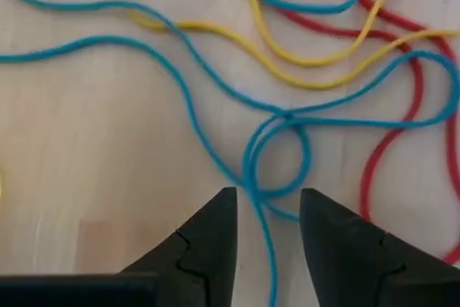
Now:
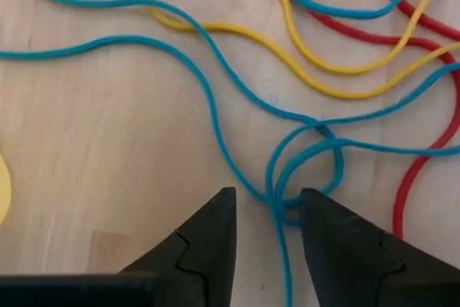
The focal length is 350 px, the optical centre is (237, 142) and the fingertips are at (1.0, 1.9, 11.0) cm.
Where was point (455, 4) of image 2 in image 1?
out of view
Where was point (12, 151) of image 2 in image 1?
[0, 149]
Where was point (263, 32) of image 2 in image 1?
[234, 29]
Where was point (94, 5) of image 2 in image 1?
[71, 8]
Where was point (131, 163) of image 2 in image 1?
[115, 156]
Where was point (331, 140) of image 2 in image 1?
[300, 128]
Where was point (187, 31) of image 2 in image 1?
[163, 31]
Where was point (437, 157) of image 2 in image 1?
[398, 141]
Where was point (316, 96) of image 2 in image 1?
[284, 87]
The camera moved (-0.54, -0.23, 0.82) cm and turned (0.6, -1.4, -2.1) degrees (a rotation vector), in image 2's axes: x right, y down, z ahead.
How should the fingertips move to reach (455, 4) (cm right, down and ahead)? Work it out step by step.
Match in image 1: out of view, so can't triangulate
Depth by eye ≈ 11.6 cm
Right of the camera = (x - centre x) × depth / focal length = (455 - 237) × 11.6 / 350 = 7.2 cm
Down from the camera = (y - centre y) × depth / focal length = (4 - 142) × 11.6 / 350 = -4.6 cm
From the fingertips = (right, down, depth) - fingertips = (7.2, -4.6, 11.6) - (1.0, 1.9, 11.0) = (6.2, -6.5, 0.6) cm
Is that point where the fingertips would close? no
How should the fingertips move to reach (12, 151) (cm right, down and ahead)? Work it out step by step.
Match in image 1: (0, 149)
Lens distortion: small
Corrected for the turn = (0, 149) rotated by (-0.6, 1.4, 2.1) degrees = (12, 144)
Shift in y = 144 - 151 = -7 px, too small to triangulate
Depth by eye ≈ 10.8 cm
Right of the camera = (x - centre x) × depth / focal length = (12 - 237) × 10.8 / 350 = -6.9 cm
Down from the camera = (y - centre y) × depth / focal length = (151 - 142) × 10.8 / 350 = 0.3 cm
From the fingertips = (right, down, depth) - fingertips = (-6.9, 0.3, 10.8) - (1.0, 1.9, 11.0) = (-7.9, -1.6, -0.2) cm
Is that point where the fingertips would close? no
